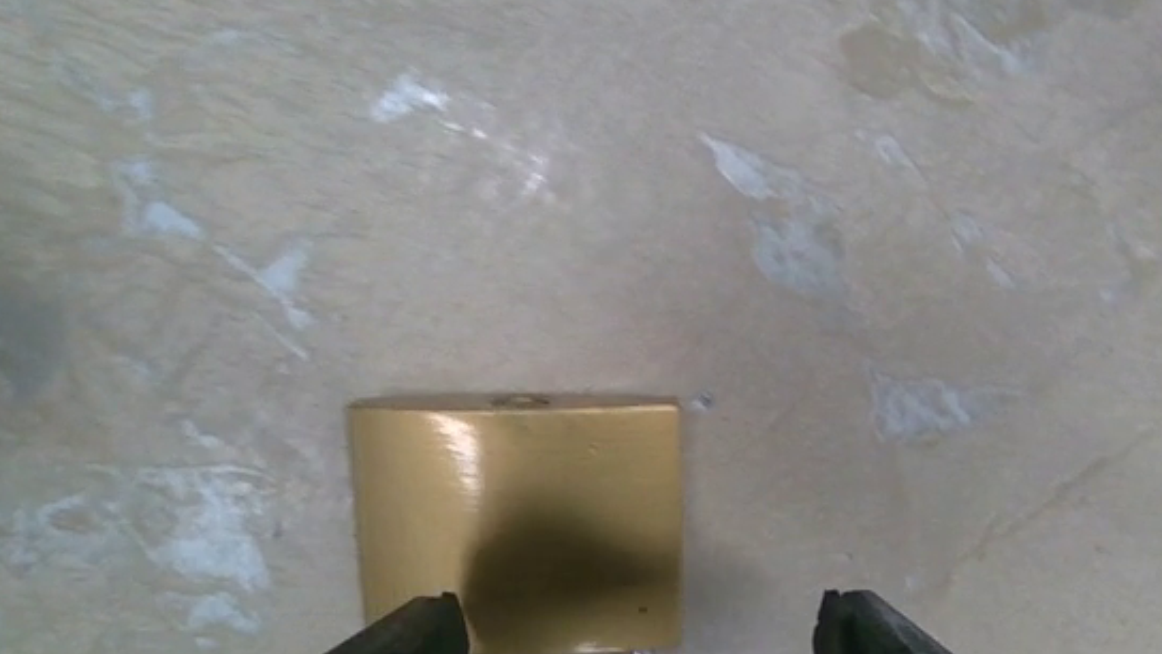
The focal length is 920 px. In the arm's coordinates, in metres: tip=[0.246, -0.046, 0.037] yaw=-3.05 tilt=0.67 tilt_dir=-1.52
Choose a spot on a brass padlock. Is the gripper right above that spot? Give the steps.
Brass padlock: at (513, 524)
Spot straight below the gripper: (648, 586)
Error right in the picture ≈ -0.023 m
Error up in the picture ≈ 0.011 m
Picture right, in the arm's axes = (cos(yaw), sin(yaw)) = (cos(-3.05), sin(-3.05)) = (-0.996, -0.091)
Picture up, in the arm's axes = (-sin(yaw), cos(yaw)) = (0.091, -0.996)
Move = error right * picture right + error up * picture up = -0.023 * (-0.996, -0.091) + 0.011 * (0.091, -0.996) = (0.024, -0.009) m
Target = tip + move = (0.246, -0.046) + (0.024, -0.009) = (0.270, -0.055) m
Distance to move = sqrt(0.024^2 + (-0.009)^2) = 0.026 m
Lined up (within 0.02 m)? 0.026 >= 0.02, so no
